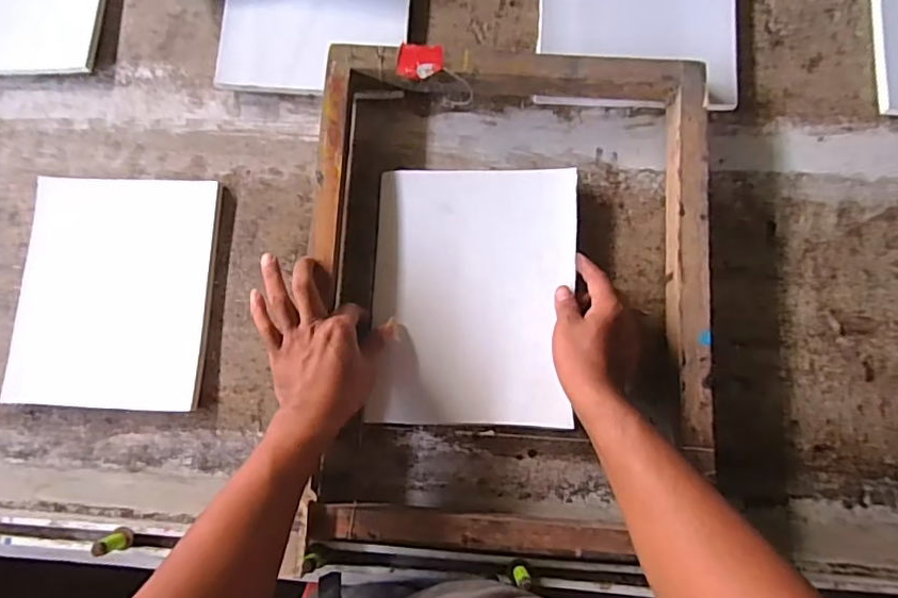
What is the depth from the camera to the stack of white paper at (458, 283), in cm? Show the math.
Edges: (470, 171), (470, 424)
Real size across the line of sight ≈ 26.3 cm
Size in pixels = 424 - 171 = 253 px
Focal length ≈ 590 px
Depth = focal length * real size / size in pixels = 590 * 26.3 / 253 = 61.3 cm
